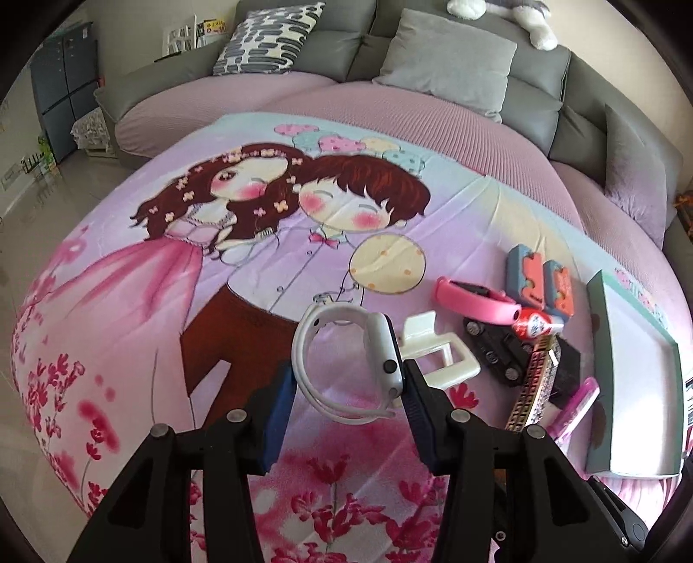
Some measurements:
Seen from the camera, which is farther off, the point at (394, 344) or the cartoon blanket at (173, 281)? I think the cartoon blanket at (173, 281).
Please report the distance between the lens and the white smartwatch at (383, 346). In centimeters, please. 10.7 cm or so.
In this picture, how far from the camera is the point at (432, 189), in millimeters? The depth is 276 mm.
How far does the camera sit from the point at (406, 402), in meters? Estimated at 0.099 m.
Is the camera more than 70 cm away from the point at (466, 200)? no
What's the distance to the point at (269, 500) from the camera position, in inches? Estimated at 4.4 in.
